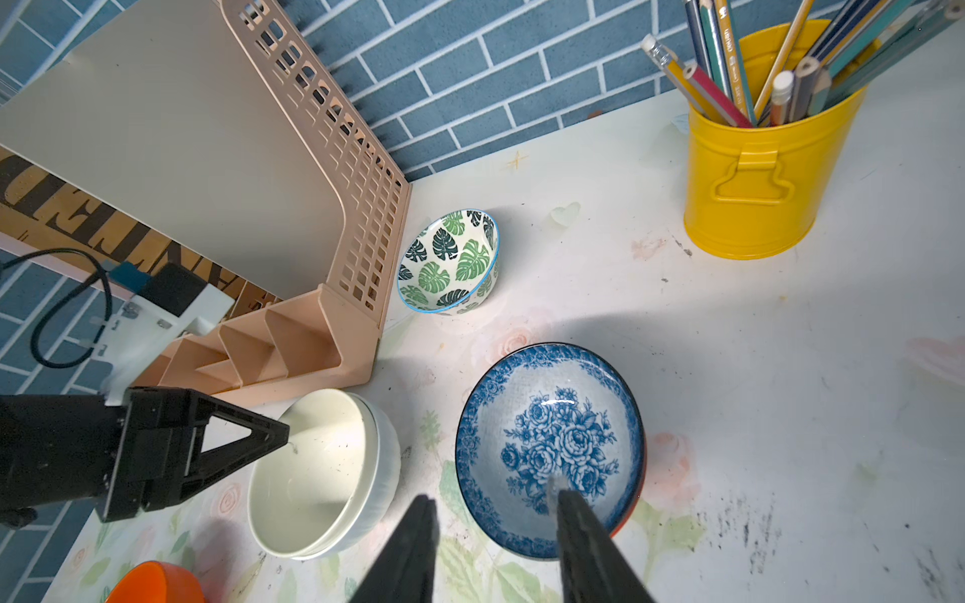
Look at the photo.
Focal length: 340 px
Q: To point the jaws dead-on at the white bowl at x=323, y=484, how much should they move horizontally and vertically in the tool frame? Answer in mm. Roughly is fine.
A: left: 150 / down: 179
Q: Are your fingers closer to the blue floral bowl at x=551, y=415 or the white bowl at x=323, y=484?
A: blue floral bowl
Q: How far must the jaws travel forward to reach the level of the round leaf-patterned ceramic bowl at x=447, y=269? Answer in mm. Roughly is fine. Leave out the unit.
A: 327
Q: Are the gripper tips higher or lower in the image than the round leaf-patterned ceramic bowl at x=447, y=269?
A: lower
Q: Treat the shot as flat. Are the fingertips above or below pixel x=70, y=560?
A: above
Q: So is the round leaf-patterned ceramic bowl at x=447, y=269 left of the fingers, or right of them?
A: left
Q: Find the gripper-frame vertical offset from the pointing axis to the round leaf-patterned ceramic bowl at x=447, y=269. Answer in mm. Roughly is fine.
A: down: 53
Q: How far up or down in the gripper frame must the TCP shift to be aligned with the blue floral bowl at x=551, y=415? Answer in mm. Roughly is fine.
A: down: 92
